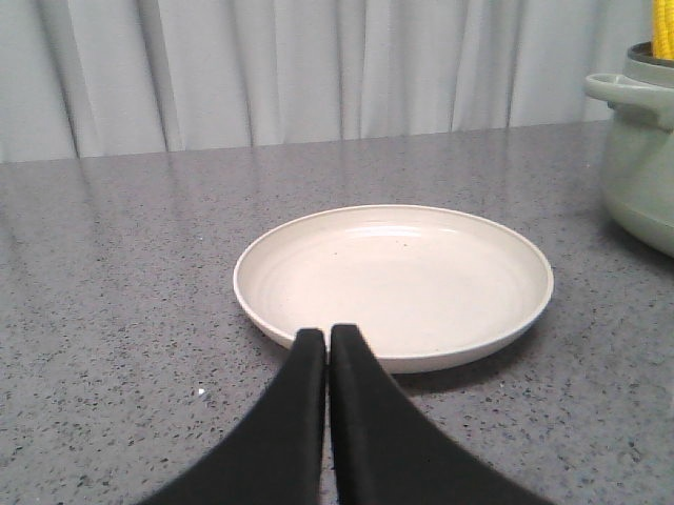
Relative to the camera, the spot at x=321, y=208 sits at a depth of 507 millimetres.
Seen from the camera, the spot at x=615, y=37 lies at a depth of 733 millimetres.
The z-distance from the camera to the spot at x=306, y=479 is 63 millimetres.
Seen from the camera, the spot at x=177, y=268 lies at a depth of 407 millimetres.
